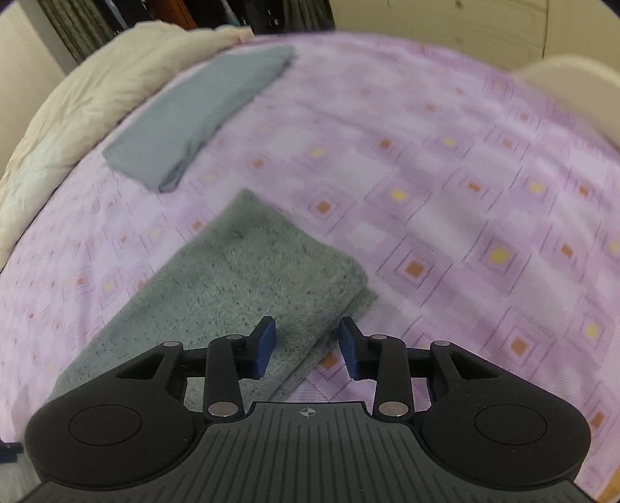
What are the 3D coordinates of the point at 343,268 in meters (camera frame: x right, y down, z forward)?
(0.021, 0.007, 0.170)

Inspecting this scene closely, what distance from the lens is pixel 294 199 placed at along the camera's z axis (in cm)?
22.4

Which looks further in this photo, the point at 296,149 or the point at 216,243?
the point at 296,149

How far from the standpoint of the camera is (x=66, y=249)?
31.2cm

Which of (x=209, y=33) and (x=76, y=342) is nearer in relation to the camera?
(x=76, y=342)

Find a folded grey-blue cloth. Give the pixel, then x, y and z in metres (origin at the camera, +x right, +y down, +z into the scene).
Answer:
(202,112), at (-0.147, -0.202, 0.339)

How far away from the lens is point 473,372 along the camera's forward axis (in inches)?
2.72

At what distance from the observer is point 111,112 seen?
480 millimetres

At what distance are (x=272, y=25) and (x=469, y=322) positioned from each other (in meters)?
2.450

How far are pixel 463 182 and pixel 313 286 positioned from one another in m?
0.137

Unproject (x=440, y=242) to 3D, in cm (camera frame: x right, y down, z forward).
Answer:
(8.6, -1.0, 17.1)

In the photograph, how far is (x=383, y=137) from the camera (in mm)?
234

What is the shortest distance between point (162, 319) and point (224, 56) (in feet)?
1.760

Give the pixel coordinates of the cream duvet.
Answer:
(78, 115)

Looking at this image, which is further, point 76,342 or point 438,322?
point 76,342

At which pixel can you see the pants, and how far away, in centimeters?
(240, 271), 18.6 centimeters

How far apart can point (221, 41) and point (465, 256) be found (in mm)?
706

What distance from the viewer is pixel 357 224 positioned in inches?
7.75

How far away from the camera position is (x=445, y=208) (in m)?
0.182

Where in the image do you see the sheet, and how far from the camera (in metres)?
(465, 174), 0.189 metres

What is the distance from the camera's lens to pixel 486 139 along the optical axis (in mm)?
200
